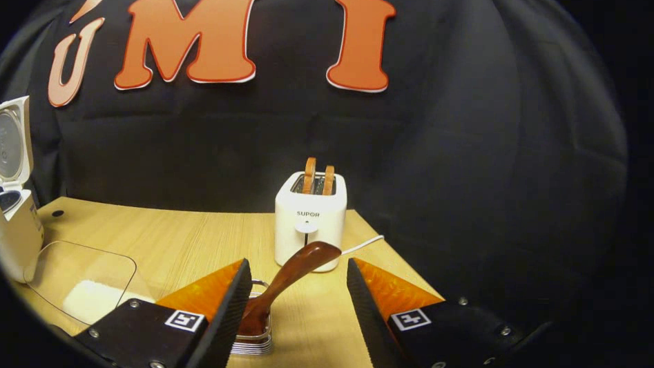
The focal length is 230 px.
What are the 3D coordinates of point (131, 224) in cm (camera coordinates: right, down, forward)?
(-50.1, 14.0, 39.7)

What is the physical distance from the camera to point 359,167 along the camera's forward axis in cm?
57.4

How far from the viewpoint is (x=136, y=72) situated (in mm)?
279

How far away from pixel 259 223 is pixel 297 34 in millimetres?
521

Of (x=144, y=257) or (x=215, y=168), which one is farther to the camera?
(x=215, y=168)

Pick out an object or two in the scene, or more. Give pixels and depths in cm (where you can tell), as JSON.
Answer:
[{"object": "wooden spoon", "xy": [286, 278]}, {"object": "table", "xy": [184, 244], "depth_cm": 39.8}, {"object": "chopstick holder", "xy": [253, 342]}, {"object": "toaster", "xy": [310, 221], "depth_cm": 33.5}, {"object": "clear rice container", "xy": [84, 282]}]

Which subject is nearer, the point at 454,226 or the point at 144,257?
the point at 144,257

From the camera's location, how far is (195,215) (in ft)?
1.699

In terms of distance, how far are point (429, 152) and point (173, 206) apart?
71.3 centimetres

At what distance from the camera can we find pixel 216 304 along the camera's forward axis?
0.080 m

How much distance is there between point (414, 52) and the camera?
0.448m

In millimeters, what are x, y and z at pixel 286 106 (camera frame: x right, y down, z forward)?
(-85, -188, 438)

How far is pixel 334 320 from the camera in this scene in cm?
26.9

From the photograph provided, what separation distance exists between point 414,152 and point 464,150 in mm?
146

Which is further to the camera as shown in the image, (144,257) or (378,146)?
(378,146)

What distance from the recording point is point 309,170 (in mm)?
409

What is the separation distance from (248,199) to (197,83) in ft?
1.128

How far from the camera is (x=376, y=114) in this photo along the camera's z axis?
0.506m
